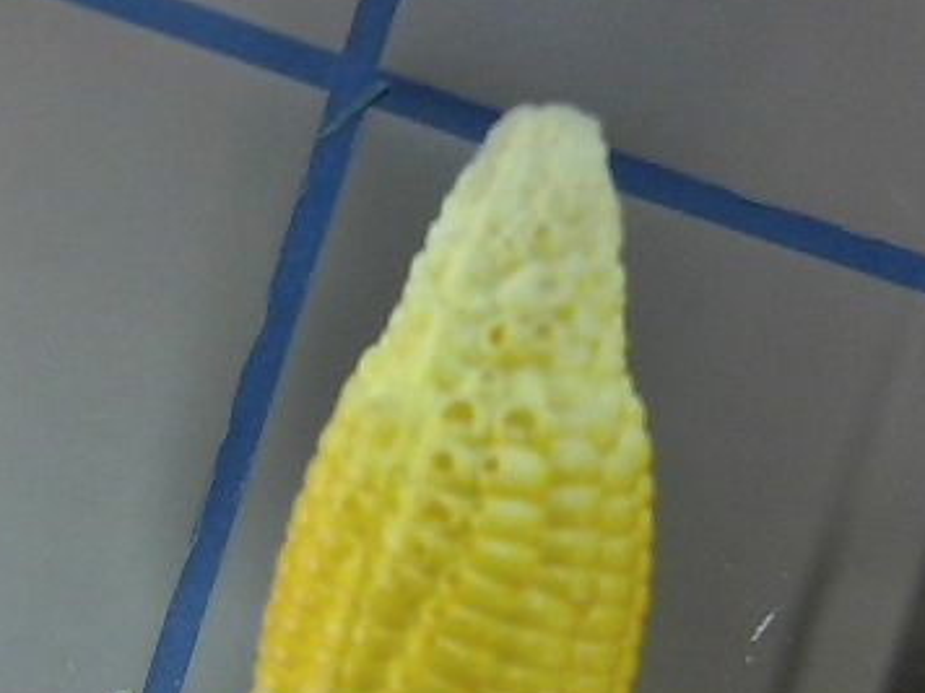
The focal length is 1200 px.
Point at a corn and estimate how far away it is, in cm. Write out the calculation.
Location: (461, 574)
Endpoints: (274, 582), (635, 661)
Apparent size = √((635 − 274)² + (661 − 582)²) = 370 px
True size ≈ 4.2 cm
Depth = focal length × true size ÷ apparent size = 1200 × 4.2 ÷ 370 = 13.6 cm
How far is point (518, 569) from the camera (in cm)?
12.4
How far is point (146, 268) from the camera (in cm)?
32.2
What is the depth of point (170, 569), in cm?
33.1
